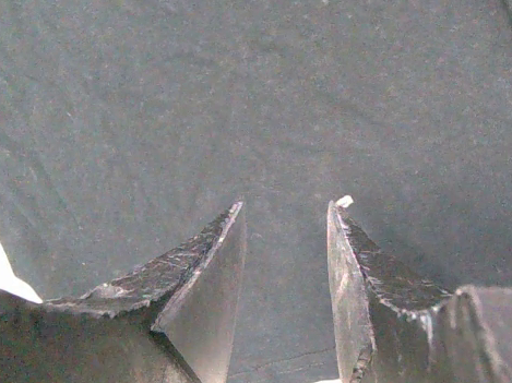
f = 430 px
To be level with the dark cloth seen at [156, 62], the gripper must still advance nine centimetres.
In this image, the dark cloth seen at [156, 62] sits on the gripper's left.
